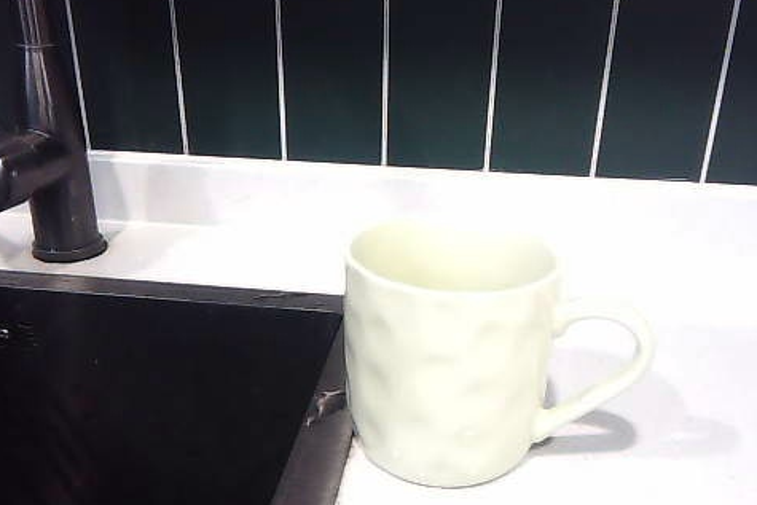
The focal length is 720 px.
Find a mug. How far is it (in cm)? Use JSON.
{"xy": [450, 354], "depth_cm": 26.9}
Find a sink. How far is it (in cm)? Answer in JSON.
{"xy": [317, 450], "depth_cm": 31.6}
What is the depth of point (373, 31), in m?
0.52
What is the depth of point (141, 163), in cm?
56.2
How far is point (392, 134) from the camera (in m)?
0.54
